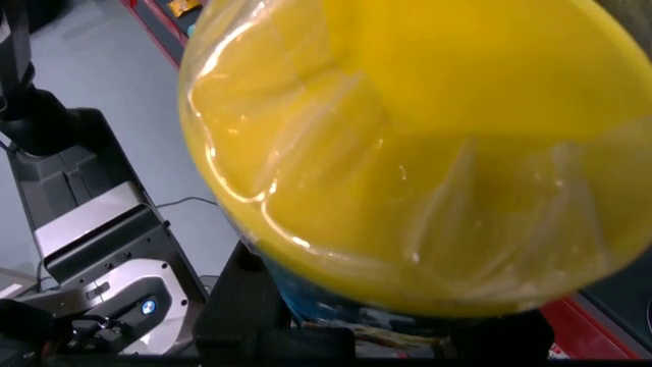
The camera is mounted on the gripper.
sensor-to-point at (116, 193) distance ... 49.1 cm
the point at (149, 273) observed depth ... 44.6 cm
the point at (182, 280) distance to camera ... 44.8 cm
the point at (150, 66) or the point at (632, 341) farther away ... the point at (150, 66)
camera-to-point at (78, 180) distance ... 50.5 cm
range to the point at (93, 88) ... 186.2 cm
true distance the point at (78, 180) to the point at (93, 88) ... 172.6 cm
